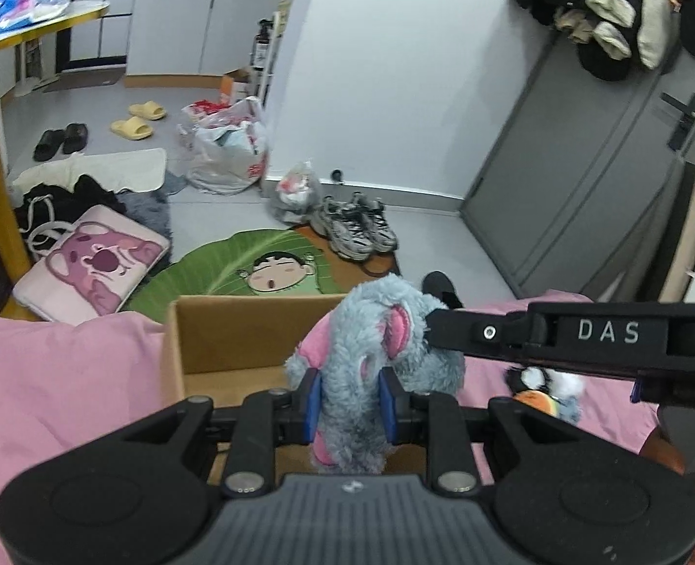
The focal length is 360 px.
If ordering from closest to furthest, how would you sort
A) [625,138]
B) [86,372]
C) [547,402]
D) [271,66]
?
[86,372] → [547,402] → [625,138] → [271,66]

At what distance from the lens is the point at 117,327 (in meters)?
0.297

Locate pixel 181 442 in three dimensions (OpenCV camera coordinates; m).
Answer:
(-0.038, 0.036, 0.072)

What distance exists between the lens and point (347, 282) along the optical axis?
110.5 cm

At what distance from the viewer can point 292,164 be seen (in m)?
1.248

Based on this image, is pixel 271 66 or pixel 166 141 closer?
pixel 271 66

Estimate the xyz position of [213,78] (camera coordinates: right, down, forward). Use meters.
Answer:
(-0.817, -1.250, 1.868)

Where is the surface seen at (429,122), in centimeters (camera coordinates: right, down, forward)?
(30.6, -60.2, 125.5)

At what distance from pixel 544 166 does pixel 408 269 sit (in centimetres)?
66.9

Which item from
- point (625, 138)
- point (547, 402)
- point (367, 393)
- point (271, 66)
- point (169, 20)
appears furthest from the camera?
point (169, 20)

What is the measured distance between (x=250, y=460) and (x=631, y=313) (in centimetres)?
10.3

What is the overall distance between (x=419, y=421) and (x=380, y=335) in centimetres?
5.1

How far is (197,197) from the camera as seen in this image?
3.848 ft

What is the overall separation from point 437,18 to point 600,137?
2.212 ft

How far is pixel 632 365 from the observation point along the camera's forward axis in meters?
0.074

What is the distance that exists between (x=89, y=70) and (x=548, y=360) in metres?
2.979

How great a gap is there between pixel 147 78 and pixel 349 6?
5.072 ft

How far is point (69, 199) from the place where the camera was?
0.835 m

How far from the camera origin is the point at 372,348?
0.143 meters

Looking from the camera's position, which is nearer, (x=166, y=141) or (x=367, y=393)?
(x=367, y=393)

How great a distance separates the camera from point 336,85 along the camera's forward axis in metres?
1.061

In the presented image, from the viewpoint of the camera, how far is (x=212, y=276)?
959mm
